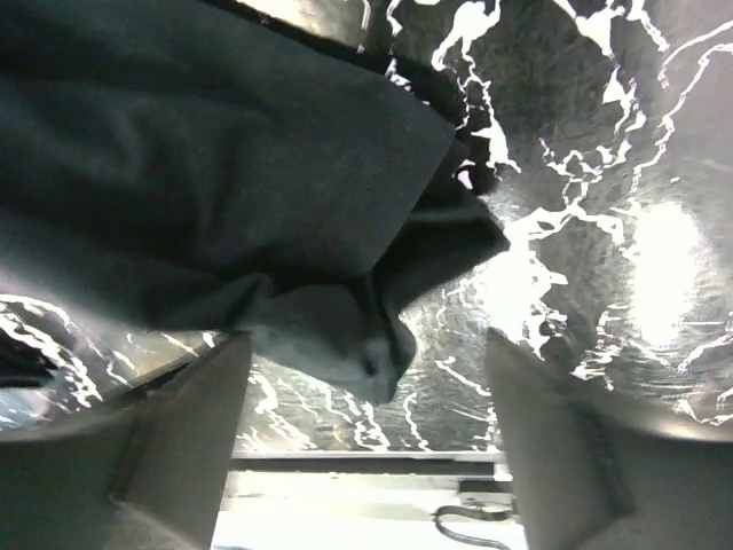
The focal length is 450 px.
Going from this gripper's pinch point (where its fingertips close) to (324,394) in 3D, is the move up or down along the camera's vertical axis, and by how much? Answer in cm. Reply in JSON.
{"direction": "down", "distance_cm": 5.6}

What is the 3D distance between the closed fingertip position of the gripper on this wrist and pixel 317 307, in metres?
0.025

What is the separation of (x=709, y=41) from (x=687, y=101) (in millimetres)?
16

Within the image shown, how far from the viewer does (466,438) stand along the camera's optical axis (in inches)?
12.40

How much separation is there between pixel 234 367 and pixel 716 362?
0.749ft

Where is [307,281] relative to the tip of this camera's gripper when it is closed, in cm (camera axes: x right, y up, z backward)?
(-2.2, 1.9, -1.9)

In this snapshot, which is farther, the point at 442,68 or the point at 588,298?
the point at 588,298

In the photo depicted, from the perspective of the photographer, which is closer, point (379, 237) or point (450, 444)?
point (379, 237)

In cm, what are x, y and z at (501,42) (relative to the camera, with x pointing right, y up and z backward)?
(3.7, 6.7, -12.7)

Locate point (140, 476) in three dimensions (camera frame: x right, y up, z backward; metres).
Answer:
(-0.041, -0.035, -0.079)

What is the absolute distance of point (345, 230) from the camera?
0.159 meters

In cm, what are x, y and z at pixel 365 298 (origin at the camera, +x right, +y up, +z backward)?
(-0.2, -0.7, -17.1)

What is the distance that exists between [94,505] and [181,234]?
10.6 centimetres

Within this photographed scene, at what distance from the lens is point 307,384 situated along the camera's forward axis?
0.286 meters

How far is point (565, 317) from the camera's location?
209mm

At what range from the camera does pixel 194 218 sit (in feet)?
0.511

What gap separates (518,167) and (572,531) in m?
0.112

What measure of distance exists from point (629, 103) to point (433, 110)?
59 millimetres

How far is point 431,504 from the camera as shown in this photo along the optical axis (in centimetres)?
41.1

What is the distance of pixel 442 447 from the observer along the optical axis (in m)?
0.332

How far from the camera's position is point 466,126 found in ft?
0.481

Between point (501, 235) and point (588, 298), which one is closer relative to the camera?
point (501, 235)

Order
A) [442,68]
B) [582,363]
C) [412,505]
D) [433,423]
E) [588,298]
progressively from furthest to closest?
[412,505] → [433,423] → [582,363] → [588,298] → [442,68]

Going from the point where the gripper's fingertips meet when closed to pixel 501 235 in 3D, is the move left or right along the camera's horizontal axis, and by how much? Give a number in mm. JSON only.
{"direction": "right", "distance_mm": 53}

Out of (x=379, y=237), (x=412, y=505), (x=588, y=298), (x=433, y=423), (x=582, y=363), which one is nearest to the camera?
(x=379, y=237)

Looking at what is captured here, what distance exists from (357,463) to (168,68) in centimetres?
32.9

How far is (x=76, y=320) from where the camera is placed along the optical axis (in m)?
0.267
